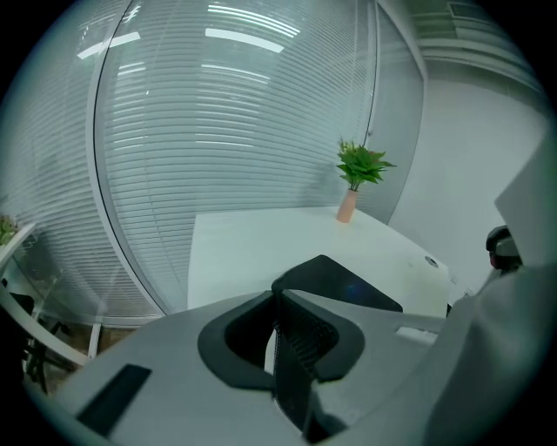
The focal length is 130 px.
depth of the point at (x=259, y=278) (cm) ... 22.4
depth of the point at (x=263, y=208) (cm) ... 50.2
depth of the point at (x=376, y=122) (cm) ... 55.3
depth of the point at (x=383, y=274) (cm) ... 26.6
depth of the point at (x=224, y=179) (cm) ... 39.8
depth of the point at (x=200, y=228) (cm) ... 31.6
